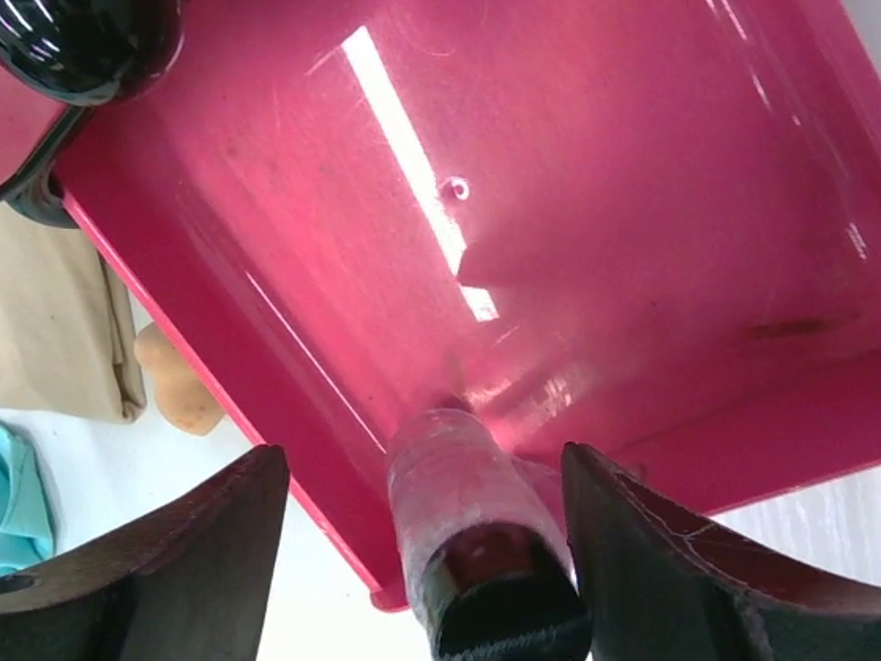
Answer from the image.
If the robot collected items in top-down order as shown in the photo, which of the black knob at (87, 48) or the bottle at (491, 595) would be collected later? Format: JSON
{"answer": "the bottle"}
Which way in the image should the bottle at (491, 595) be dragged so it ends up nearer the black knob at (87, 48), left or right? Format: JSON
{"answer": "left"}
To correct an aim that landed on the bottle at (491, 595) when the black knob at (87, 48) was the target, which way in the image should it move, left or right? Format: JSON
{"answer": "left"}
